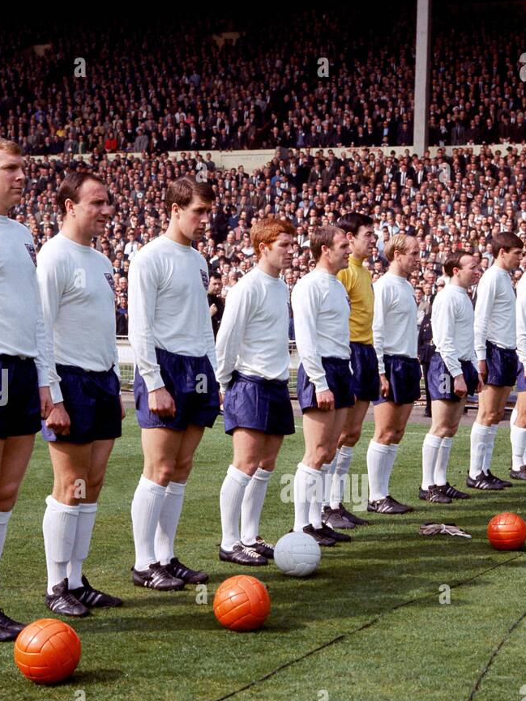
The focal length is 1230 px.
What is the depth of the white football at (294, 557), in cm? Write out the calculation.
Edge pixels: (273, 554), (321, 554)
True span ~ 29.0 cm
Span in pixels = 321 - 273 = 48 px
Depth = focal length * true span / span in pixels = 1230 * 29.0 / 48 = 743.1 cm
